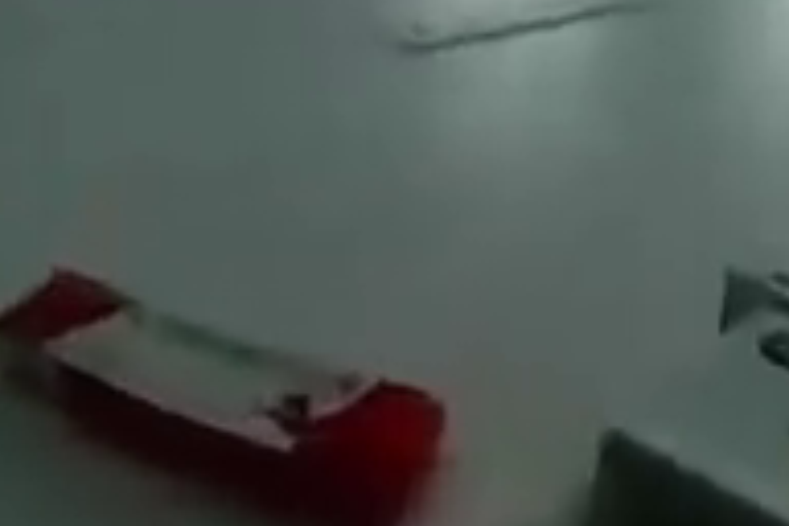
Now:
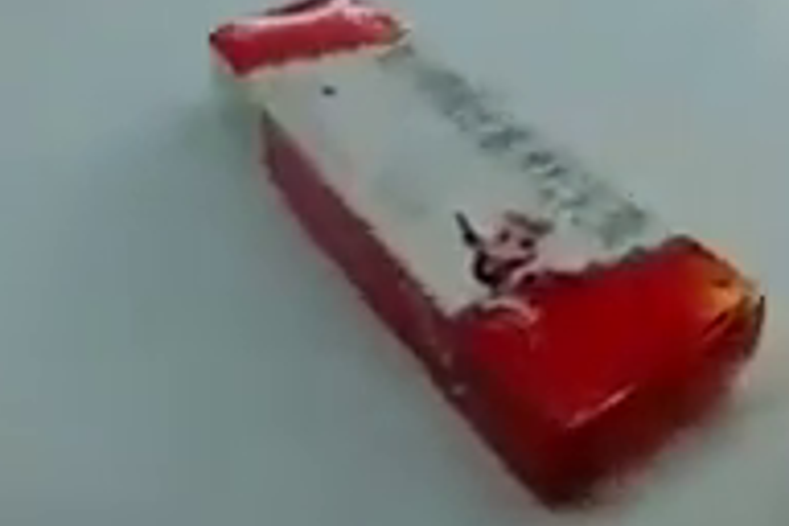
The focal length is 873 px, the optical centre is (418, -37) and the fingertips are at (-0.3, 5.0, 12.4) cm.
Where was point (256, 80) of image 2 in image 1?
[47, 347]
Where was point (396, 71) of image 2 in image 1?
[144, 324]
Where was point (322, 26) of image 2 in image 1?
[74, 304]
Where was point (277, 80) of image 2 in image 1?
[63, 344]
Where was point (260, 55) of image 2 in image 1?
[44, 332]
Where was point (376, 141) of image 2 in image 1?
[160, 368]
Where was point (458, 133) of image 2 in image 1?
[210, 355]
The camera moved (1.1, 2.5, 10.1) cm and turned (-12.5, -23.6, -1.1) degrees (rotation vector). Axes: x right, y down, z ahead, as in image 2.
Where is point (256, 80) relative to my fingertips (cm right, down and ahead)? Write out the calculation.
Match in image 1: (47, 347)
Lens distortion: too large to triangulate
Estimated depth ≈ 19.4 cm
Right of the camera = (x - centre x) × depth / focal length = (256 - 418) × 19.4 / 873 = -3.6 cm
Down from the camera = (y - centre y) × depth / focal length = (80 - (-37)) × 19.4 / 873 = 2.6 cm
Offset = (right, down, depth) - fingertips = (-3.6, 2.6, 19.4) - (-0.3, 5.0, 12.4) = (-3.3, -2.4, 7.0) cm
Would closing now pinch that exact spot? no
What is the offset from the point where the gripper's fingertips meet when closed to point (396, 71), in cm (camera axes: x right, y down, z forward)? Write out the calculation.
Match in image 1: (144, 324)
Lens distortion: too large to triangulate
Estimated depth ≈ 19.0 cm
Right of the camera = (x - centre x) × depth / focal length = (396 - 418) × 19.0 / 873 = -0.5 cm
Down from the camera = (y - centre y) × depth / focal length = (71 - (-37)) × 19.0 / 873 = 2.4 cm
Offset = (right, down, depth) - fingertips = (-0.5, 2.4, 19.0) - (-0.3, 5.0, 12.4) = (-0.2, -2.6, 6.6) cm
Would closing now pinch that exact spot? no
